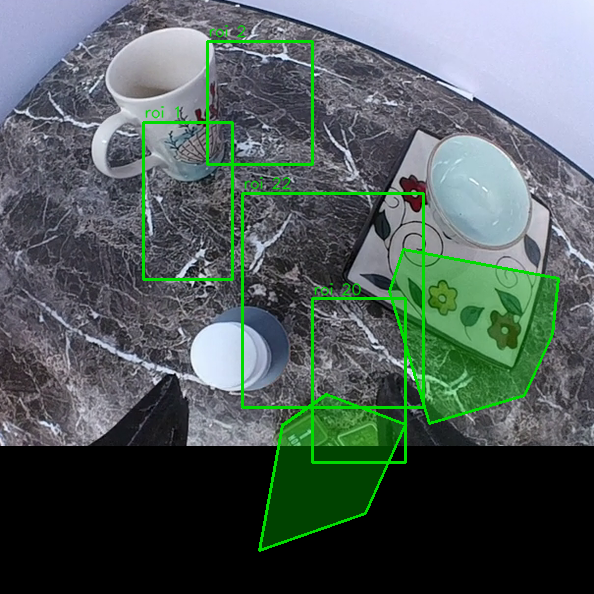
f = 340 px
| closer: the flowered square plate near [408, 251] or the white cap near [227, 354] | the white cap |
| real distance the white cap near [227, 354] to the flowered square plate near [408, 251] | 24 cm |
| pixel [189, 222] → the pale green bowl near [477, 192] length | 30 cm |
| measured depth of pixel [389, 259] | 31 cm |
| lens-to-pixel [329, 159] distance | 36 cm |
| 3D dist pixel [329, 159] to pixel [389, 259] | 13 cm |
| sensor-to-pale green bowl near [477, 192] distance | 32 cm |
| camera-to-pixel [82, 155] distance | 35 cm |
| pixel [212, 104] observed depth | 27 cm |
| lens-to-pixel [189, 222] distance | 33 cm |
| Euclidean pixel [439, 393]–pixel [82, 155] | 48 cm |
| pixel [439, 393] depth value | 27 cm |
